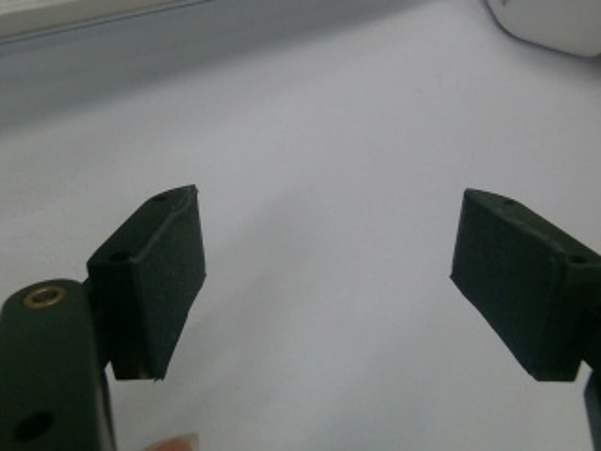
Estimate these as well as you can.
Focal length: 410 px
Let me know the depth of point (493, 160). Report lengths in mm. That's 248 mm.
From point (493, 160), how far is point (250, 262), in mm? The distance is about 171 mm.
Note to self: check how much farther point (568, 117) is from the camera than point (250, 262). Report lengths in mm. Approximately 143 mm.
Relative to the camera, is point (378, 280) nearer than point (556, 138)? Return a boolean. true
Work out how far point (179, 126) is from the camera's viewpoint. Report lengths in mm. Estimated at 184 mm.
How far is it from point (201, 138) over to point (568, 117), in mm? Around 278 mm.
